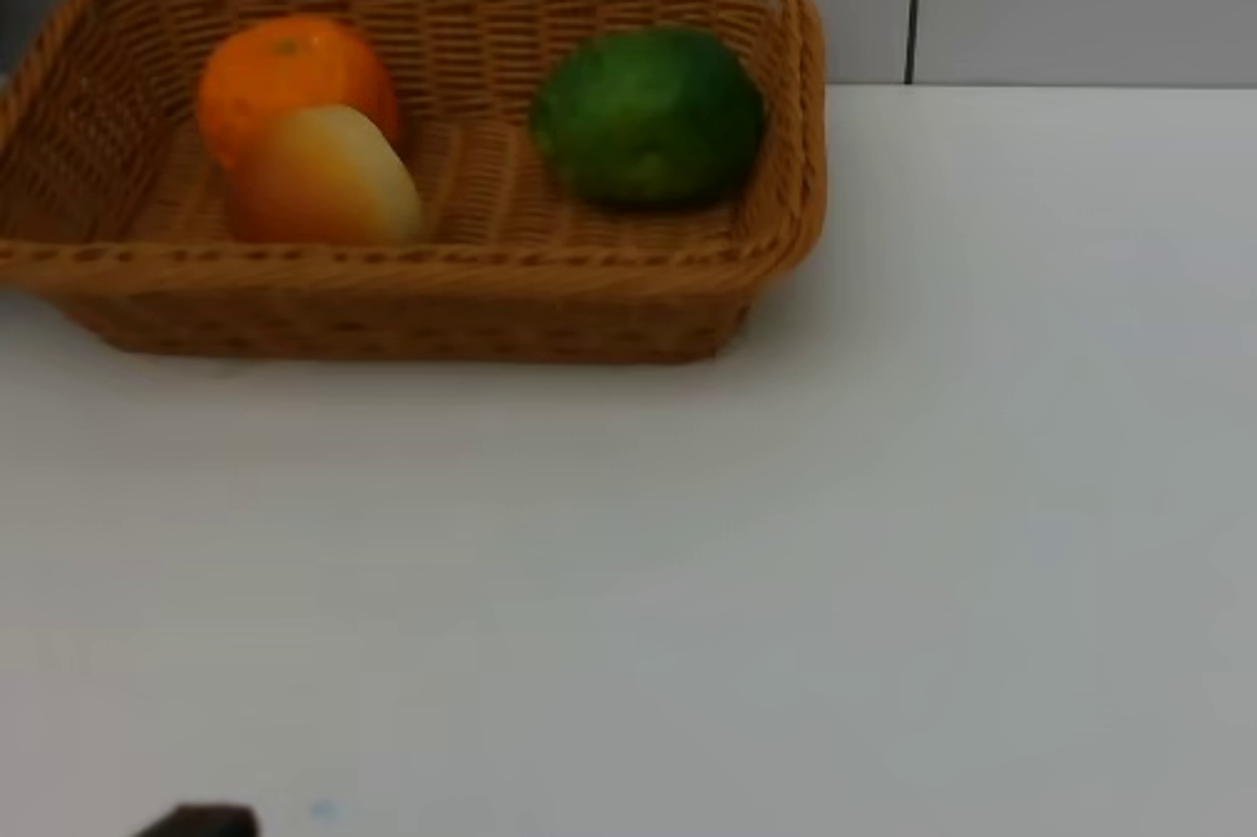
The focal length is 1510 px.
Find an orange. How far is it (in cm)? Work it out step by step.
Pixel: (294, 63)
Edge pixels: (197, 100), (387, 74)
Apparent span = √((387 − 197)² + (100 − 74)²) = 192 px
Physical span ≈ 6.8 cm
Distance from the camera = focal length × physical span ÷ apparent span = 1510 × 6.8 ÷ 192 = 53.5 cm
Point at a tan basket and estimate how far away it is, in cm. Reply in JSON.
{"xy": [537, 276], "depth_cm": 48.1}
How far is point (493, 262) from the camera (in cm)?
49.1
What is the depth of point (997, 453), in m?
0.518
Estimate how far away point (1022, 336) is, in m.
0.558
